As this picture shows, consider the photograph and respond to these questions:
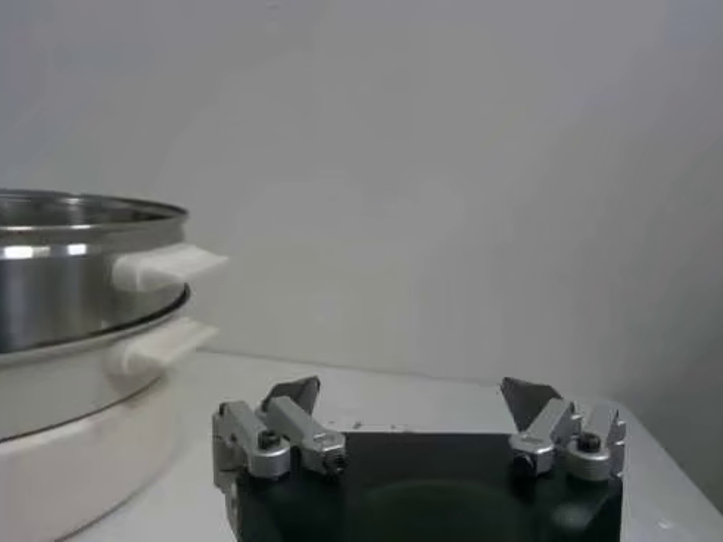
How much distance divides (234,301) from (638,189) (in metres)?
0.55

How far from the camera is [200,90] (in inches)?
25.56

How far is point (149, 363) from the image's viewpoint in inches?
13.02

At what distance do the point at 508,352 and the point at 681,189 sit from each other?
28.9 cm

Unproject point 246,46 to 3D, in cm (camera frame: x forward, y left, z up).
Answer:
(63.1, 14.7, 29.0)

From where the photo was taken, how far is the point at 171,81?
25.77 inches

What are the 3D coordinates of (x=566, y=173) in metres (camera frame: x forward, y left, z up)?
(0.571, -0.249, 0.119)

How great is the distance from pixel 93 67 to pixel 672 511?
848mm

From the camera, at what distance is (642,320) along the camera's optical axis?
1.924ft

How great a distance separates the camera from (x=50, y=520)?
0.32 meters

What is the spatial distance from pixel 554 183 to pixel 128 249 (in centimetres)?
47.0

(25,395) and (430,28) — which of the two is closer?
(25,395)

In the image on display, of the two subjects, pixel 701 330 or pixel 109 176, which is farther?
pixel 109 176

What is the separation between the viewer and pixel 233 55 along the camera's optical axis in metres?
0.64

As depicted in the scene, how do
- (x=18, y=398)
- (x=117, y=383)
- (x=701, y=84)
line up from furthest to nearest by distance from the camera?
(x=701, y=84)
(x=117, y=383)
(x=18, y=398)

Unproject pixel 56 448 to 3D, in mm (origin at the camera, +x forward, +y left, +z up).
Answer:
(317, 194, -113)

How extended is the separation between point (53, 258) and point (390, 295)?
413mm

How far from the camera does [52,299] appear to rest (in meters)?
0.30

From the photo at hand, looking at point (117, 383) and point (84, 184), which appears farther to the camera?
point (84, 184)

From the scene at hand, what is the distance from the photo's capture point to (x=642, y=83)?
0.55 m

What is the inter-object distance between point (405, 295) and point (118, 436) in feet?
1.24

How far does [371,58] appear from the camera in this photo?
60.1 cm

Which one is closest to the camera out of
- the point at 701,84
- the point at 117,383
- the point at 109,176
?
the point at 117,383
